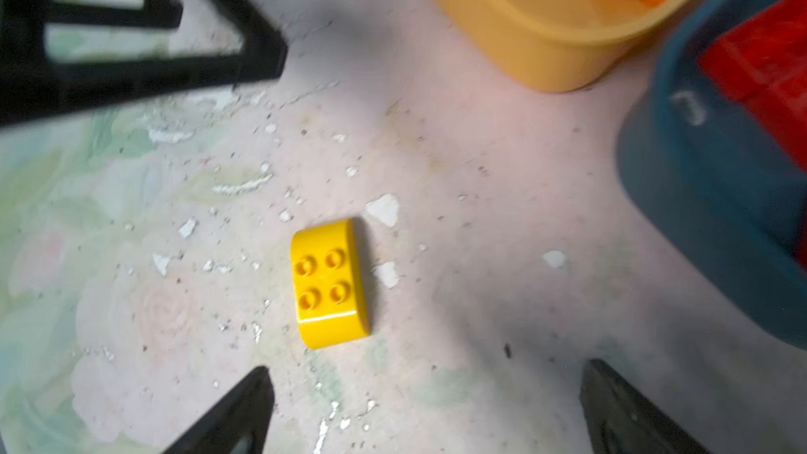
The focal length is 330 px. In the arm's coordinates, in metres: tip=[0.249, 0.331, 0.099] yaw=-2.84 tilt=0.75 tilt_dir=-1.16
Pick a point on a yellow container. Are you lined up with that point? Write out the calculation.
Yellow container: at (556, 32)
Spot straight below the gripper: (435, 336)
Error right in the picture ≈ 0.057 m
Error up in the picture ≈ 0.122 m
Picture right, in the arm's axes = (cos(yaw), sin(yaw)) = (cos(-2.84), sin(-2.84)) = (-0.955, -0.297)
Picture up, in the arm's axes = (-sin(yaw), cos(yaw)) = (0.297, -0.955)
Move = error right * picture right + error up * picture up = 0.057 * (-0.955, -0.297) + 0.122 * (0.297, -0.955) = (-0.018, -0.133) m
Goal = tip + move = (0.249, 0.331) + (-0.018, -0.133) = (0.231, 0.198) m
Length of the move = sqrt((-0.018)^2 + (-0.133)^2) = 0.134 m
Lined up (within 0.02 m)? 0.134 >= 0.02, so no
